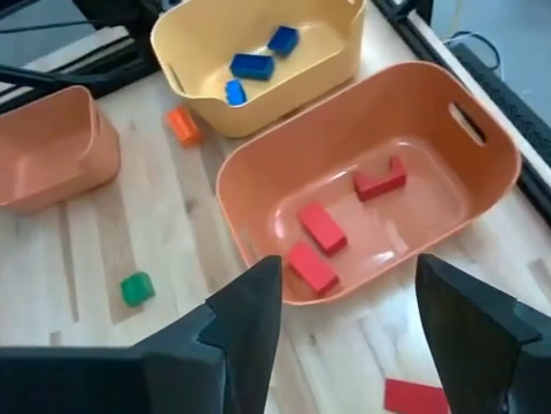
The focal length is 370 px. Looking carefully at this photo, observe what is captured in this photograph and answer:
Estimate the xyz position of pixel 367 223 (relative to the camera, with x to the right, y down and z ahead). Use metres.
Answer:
(0.115, 0.021, 0.452)

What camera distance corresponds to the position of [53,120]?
0.626 metres

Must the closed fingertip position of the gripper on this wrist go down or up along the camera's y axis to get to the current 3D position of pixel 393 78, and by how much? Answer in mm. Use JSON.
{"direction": "up", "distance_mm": 164}

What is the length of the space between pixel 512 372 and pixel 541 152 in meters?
0.818

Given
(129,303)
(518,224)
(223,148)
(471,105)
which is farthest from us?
(223,148)

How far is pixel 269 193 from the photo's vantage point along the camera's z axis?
46.9 cm

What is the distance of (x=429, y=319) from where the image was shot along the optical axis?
0.088 meters

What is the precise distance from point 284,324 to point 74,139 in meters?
0.479

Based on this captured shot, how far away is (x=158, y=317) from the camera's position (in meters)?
0.479

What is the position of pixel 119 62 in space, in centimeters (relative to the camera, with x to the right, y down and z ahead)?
(-28.1, -26.2, 70.2)

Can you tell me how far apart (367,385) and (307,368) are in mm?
68

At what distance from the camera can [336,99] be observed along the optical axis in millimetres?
404

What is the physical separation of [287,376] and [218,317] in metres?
0.379

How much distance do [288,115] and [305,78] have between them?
0.236 feet

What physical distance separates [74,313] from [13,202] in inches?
7.41

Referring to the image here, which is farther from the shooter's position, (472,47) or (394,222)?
(472,47)

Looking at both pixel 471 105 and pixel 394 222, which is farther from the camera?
pixel 394 222

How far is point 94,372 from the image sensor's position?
0.119 feet

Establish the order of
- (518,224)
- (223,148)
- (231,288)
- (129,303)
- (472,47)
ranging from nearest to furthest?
(231,288)
(518,224)
(129,303)
(223,148)
(472,47)

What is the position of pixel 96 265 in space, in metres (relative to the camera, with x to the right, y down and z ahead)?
(-0.247, 0.081, 0.538)

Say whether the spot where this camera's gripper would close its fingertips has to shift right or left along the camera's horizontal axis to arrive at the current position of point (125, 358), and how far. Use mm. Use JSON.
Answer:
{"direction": "left", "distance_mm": 35}

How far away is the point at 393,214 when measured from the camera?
0.448m

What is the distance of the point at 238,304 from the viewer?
0.247ft

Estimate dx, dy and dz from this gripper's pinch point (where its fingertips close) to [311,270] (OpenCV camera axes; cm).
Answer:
(2.1, 5.2, 30.9)

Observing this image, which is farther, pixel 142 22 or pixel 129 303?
pixel 142 22

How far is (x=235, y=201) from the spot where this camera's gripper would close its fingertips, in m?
0.313

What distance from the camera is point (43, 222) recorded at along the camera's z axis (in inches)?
23.55
